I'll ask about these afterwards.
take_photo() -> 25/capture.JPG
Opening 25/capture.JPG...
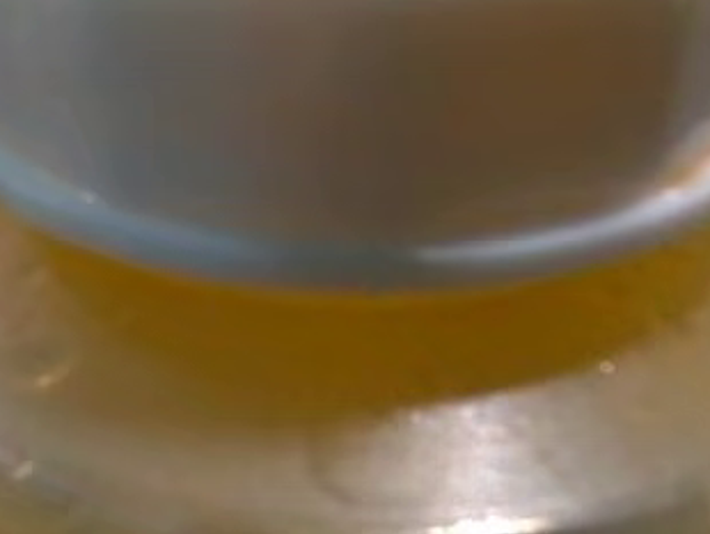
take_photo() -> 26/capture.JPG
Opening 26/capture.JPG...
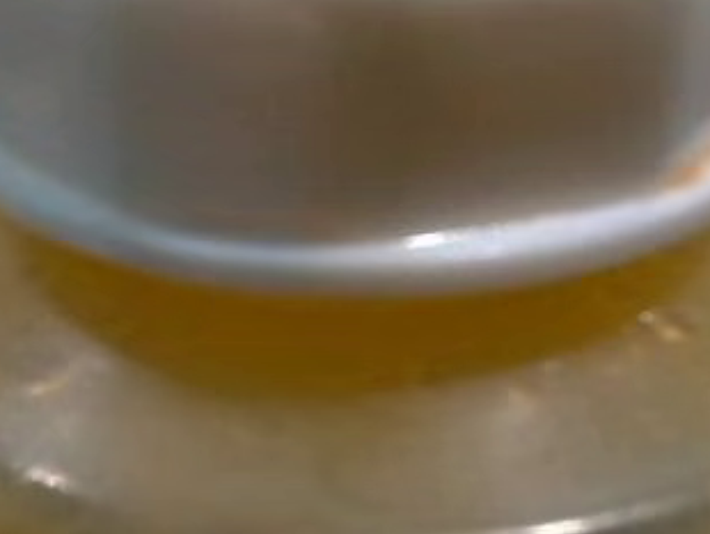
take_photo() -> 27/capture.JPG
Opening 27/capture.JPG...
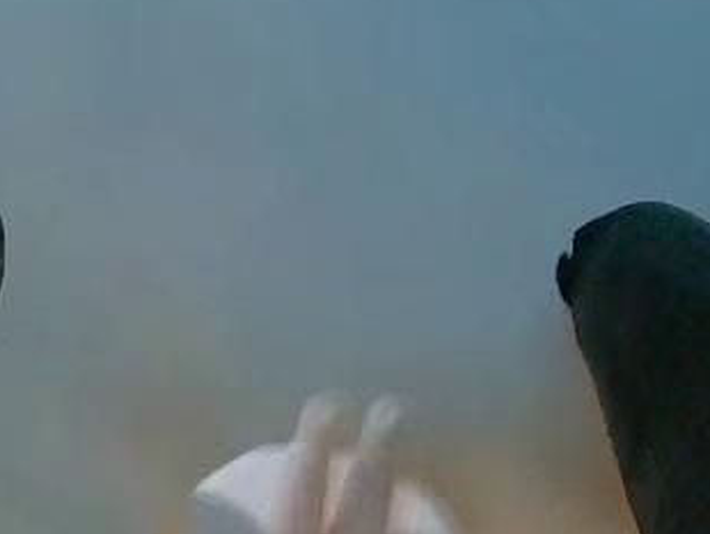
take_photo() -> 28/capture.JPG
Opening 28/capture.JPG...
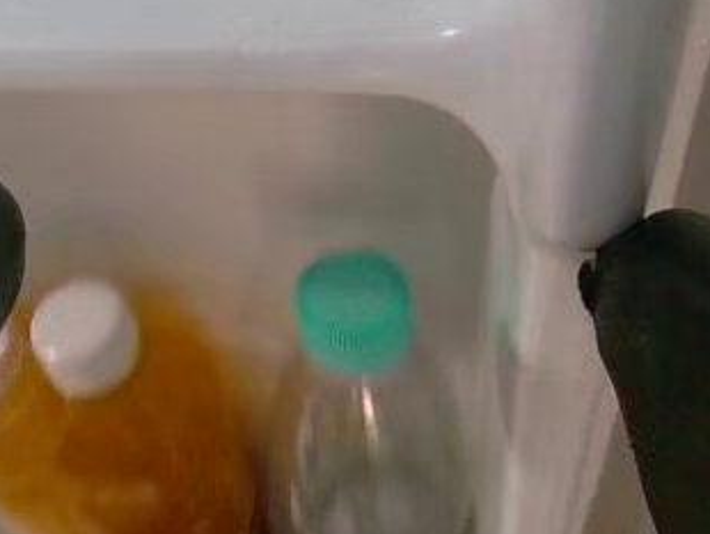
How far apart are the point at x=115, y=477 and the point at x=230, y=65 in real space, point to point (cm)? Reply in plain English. About 19.2 cm apart.
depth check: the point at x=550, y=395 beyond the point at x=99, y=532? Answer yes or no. no
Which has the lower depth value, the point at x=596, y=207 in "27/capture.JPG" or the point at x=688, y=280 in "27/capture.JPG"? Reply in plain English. The point at x=688, y=280 in "27/capture.JPG".
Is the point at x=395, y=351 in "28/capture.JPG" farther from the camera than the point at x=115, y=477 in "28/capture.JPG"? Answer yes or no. no
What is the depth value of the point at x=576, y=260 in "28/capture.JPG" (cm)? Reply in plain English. I'd estimate 10.5 cm.
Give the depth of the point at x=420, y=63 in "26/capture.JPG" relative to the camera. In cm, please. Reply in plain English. Roughly 11.4 cm from the viewpoint.
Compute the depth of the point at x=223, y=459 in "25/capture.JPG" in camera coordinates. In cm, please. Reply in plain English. I'd estimate 6.3 cm.
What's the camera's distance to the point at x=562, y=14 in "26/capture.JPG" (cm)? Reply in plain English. Estimated at 12.3 cm.
